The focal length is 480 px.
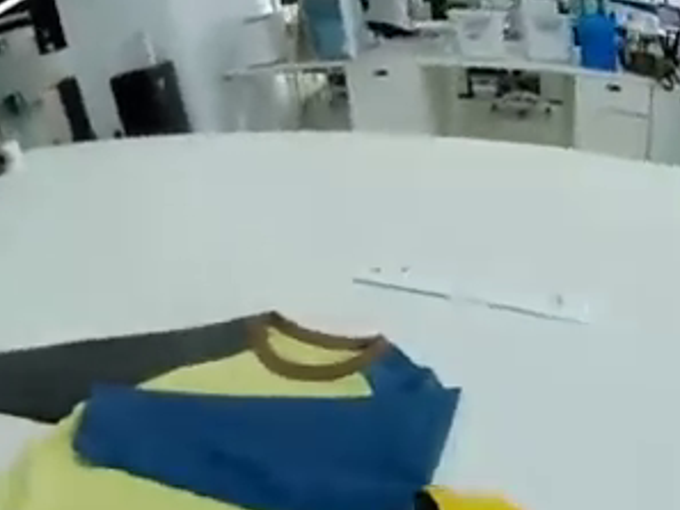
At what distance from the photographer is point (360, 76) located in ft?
7.726

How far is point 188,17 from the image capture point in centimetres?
262.1

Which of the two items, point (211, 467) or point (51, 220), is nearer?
point (211, 467)

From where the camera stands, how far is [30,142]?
4.670 meters

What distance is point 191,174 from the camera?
3.318 feet

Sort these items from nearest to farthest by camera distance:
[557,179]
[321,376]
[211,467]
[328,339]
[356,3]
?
[211,467] → [321,376] → [328,339] → [557,179] → [356,3]

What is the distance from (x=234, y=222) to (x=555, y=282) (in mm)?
494

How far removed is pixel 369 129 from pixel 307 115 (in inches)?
59.47

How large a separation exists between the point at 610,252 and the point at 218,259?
1.838 feet

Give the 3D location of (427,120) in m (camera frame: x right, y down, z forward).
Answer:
(0.480, -0.692, 2.451)

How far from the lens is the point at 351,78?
2.374m

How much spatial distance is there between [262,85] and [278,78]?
222mm

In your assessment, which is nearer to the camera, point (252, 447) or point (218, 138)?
point (252, 447)

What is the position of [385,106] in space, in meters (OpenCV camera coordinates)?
(0.262, -0.749, 2.405)

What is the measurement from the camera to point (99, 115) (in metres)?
3.078

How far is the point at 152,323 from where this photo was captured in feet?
1.782

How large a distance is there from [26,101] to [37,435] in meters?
6.148

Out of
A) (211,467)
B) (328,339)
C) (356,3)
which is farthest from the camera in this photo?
(356,3)

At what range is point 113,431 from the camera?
0.377 meters

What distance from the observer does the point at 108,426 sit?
0.380 m

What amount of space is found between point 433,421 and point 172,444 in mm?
223

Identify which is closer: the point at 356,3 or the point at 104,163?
the point at 104,163

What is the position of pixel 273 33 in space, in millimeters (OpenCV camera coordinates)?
(-307, -1252, 2528)
